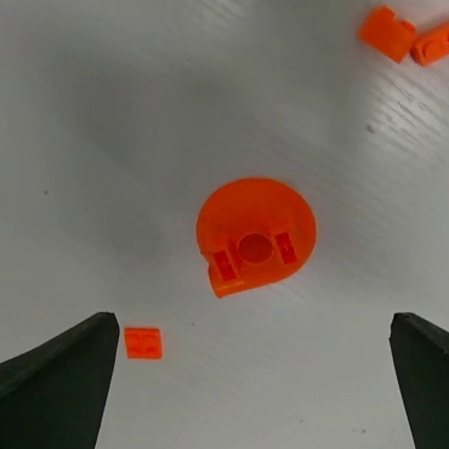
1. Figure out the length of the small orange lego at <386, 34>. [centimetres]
1.6 cm
